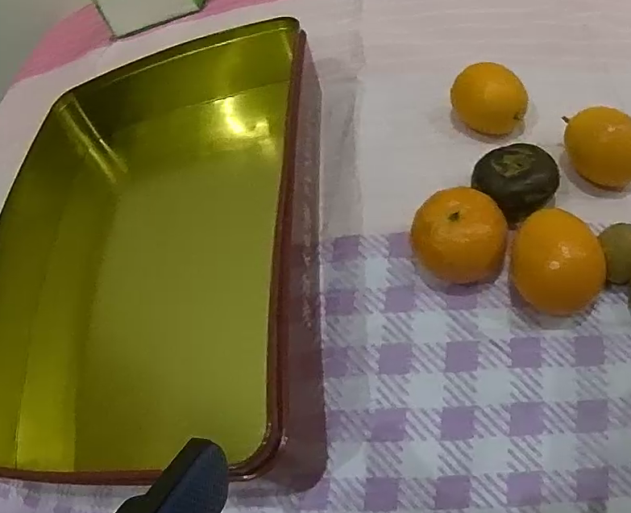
(1) Give an estimate of the distance between the gold-lined maroon tin at [135, 269] and the spot at [477, 102]. [cm] Reply in plain English.
Solution: From the gold-lined maroon tin at [135, 269] to the spot at [477, 102] it is 19.1 cm.
(2) I want to know how far the gold-lined maroon tin at [135, 269] is from the camera. [cm] Reply in plain English.
Solution: The camera is separated from the gold-lined maroon tin at [135, 269] by 25.2 cm.
(3) Tell me: the spot at [477, 102] or the spot at [375, 436], which is nearer the camera? Reply in plain English.
Solution: Out of the spot at [477, 102] and the spot at [375, 436], closest to the camera is the spot at [375, 436].
(4) depth from camera for the spot at [153, 341]
[cm] Reply in plain English.
Solution: Measured from the camera, the spot at [153, 341] is 22.5 cm away.
